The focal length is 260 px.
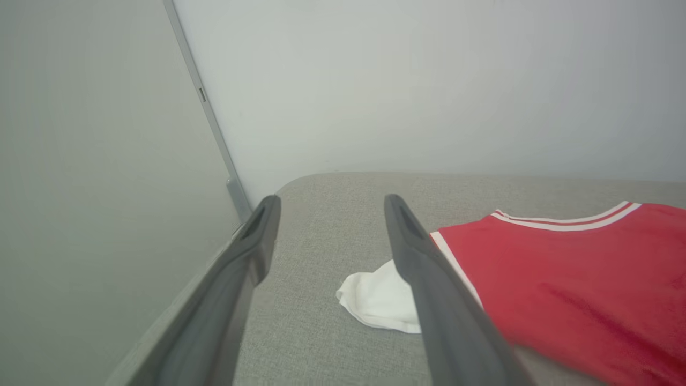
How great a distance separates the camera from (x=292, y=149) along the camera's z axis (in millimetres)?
749

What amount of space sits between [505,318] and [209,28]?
797mm

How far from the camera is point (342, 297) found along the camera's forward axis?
0.831 feet

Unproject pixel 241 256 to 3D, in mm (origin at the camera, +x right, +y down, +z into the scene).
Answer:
(-28, 21, 76)

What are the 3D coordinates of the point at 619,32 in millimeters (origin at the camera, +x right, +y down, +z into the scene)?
(467, -253, 397)

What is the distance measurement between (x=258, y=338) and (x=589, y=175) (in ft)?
2.23

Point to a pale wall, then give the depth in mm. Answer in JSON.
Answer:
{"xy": [429, 80], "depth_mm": 538}

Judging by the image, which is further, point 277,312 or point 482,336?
point 277,312

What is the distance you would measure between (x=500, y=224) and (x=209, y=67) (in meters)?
0.76

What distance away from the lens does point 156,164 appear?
2.036 ft

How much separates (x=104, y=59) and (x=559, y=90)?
0.88m

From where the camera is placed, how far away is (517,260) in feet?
0.78

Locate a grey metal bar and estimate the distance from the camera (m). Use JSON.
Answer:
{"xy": [214, 133], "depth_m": 0.780}

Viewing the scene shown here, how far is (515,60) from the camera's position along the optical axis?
0.47m

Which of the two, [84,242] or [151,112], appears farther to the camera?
[151,112]

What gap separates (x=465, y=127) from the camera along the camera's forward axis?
56.1 cm

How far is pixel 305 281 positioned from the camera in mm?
284

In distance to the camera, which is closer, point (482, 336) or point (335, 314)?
point (482, 336)

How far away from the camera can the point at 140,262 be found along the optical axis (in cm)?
59.5
